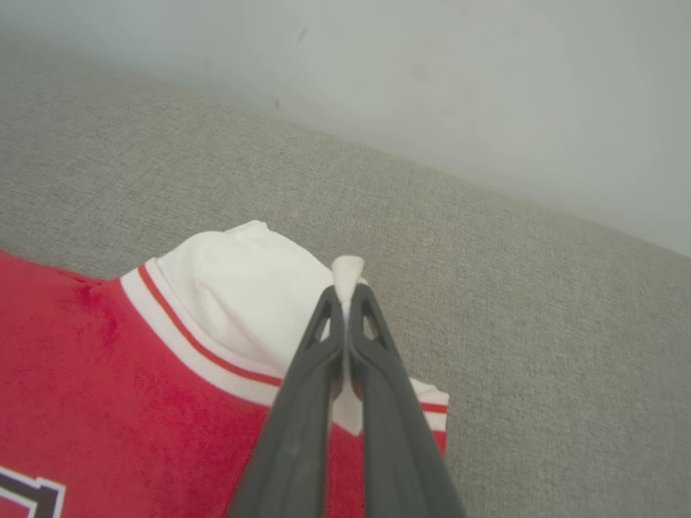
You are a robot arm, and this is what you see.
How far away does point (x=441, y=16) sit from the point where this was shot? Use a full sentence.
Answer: The distance between the lens and point (x=441, y=16) is 333 millimetres.
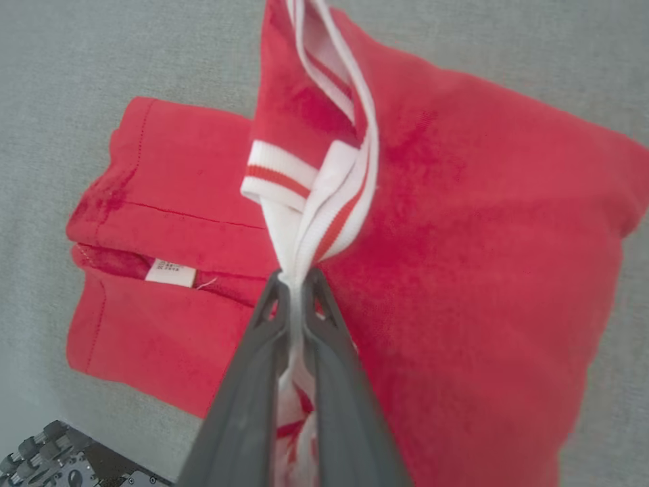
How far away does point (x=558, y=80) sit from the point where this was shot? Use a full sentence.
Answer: The distance between the lens and point (x=558, y=80) is 169 millimetres.
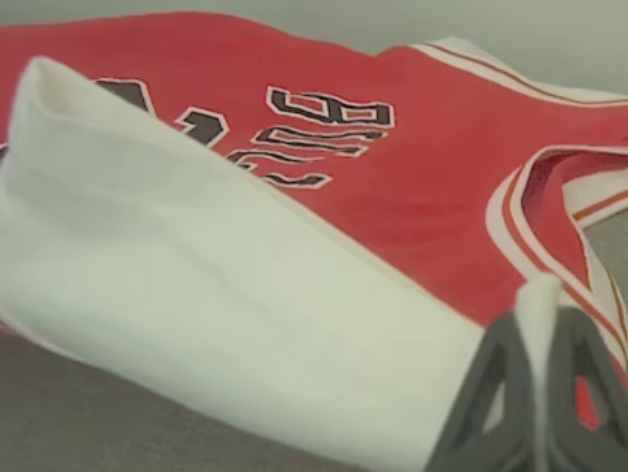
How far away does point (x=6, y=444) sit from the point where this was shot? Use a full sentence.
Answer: The distance between the lens and point (x=6, y=444) is 283 millimetres.
